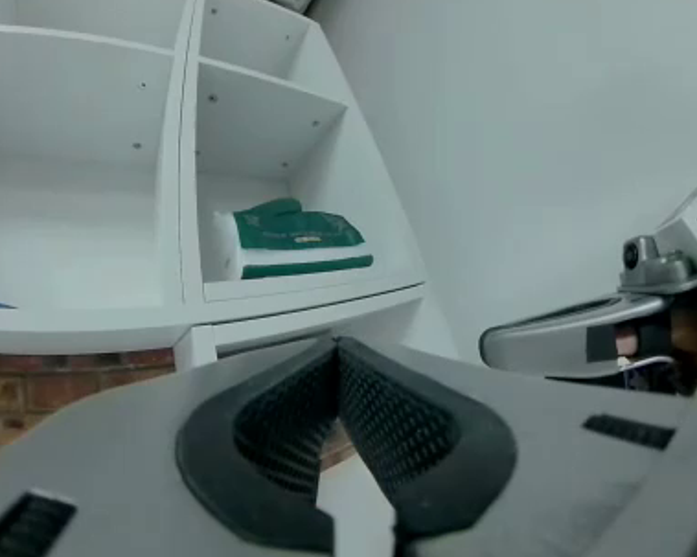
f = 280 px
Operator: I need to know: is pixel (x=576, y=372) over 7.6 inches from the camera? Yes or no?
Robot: No.
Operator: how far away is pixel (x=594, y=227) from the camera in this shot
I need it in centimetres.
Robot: It's about 42.6 centimetres away.
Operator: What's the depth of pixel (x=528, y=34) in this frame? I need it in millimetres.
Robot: Roughly 399 millimetres from the viewpoint.
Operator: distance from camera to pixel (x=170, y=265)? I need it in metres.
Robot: Roughly 0.188 metres from the viewpoint.
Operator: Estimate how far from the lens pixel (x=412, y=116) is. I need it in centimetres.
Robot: Close to 68.4 centimetres.
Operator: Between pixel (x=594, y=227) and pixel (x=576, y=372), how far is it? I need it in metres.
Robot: The distance is about 0.479 metres.
